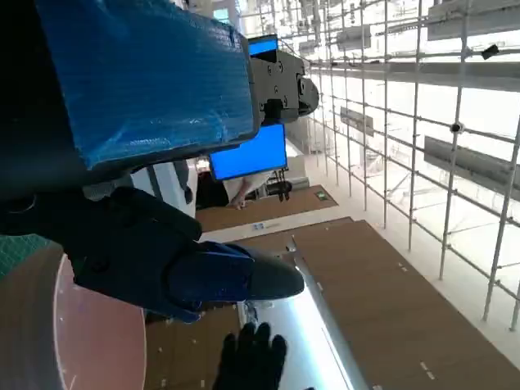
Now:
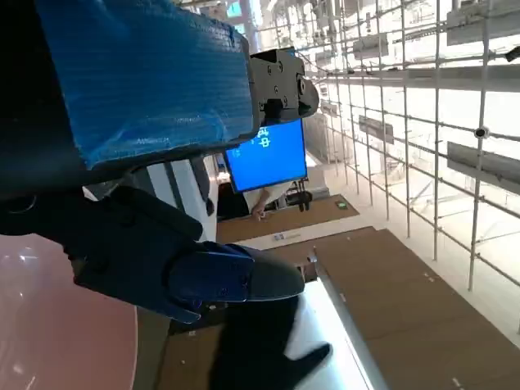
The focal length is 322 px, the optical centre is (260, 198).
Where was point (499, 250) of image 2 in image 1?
[469, 241]
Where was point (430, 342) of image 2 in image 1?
[401, 328]
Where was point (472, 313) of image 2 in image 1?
[442, 301]
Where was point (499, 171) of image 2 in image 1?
[472, 166]
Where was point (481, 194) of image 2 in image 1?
[454, 188]
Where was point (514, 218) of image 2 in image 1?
[484, 211]
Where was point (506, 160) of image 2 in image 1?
[478, 156]
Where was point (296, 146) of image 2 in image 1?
[278, 136]
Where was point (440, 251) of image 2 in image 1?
[414, 242]
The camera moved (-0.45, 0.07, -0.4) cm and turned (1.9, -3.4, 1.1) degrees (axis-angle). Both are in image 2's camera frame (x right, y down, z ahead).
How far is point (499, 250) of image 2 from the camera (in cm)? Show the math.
Same point in image 1: (469, 241)
Lens distortion: small
Corrected for the turn = (469, 241) rotated by (-1.9, 3.4, -1.1) degrees = (499, 250)
Parallax in x = 499 - 499 = 0 px, too small to triangulate
Depth: about 284.3 cm
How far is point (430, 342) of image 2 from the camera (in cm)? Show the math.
Same point in image 1: (401, 328)
Lens distortion: small
Corrected for the turn = (401, 328) rotated by (-1.9, 3.4, -1.1) degrees = (429, 342)
Parallax in x = 429 - 430 = -1 px, too small to triangulate
Depth: about 228.7 cm
